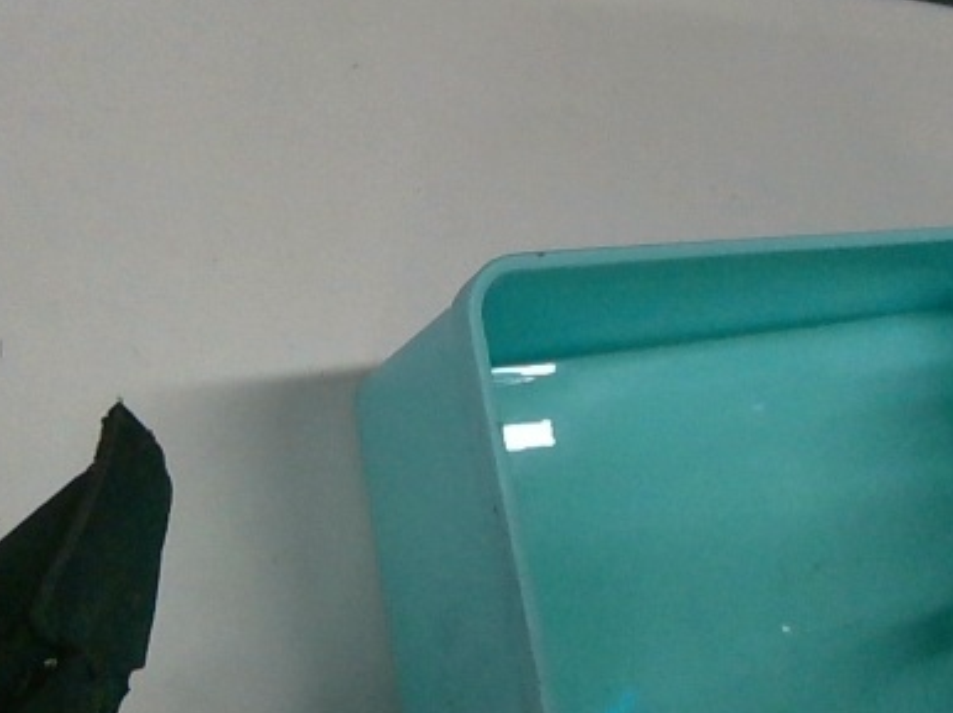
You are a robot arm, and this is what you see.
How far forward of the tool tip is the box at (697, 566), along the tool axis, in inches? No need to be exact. ~6in
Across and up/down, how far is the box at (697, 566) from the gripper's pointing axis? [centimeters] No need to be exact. Right: 6cm; down: 20cm
